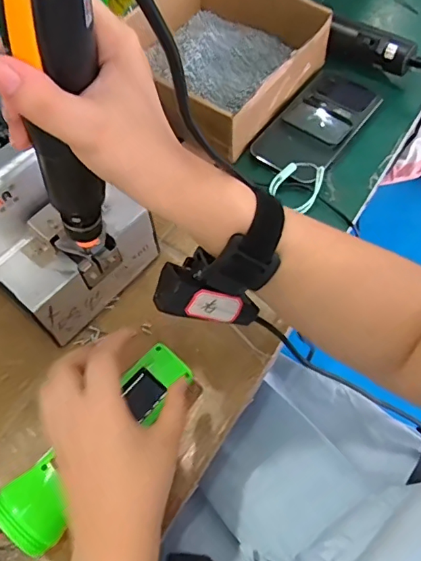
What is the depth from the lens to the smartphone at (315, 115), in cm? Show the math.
Edge pixels: (351, 80), (276, 171)
Physical size parallel to the image plane ≈ 13.0 cm
Apparent size = √((351 − 276)² + (171 − 80)²) = 118 px
Focal length ≈ 490 px
Depth = focal length × physical size ÷ apparent size = 490 × 13.0 ÷ 118 = 54.0 cm
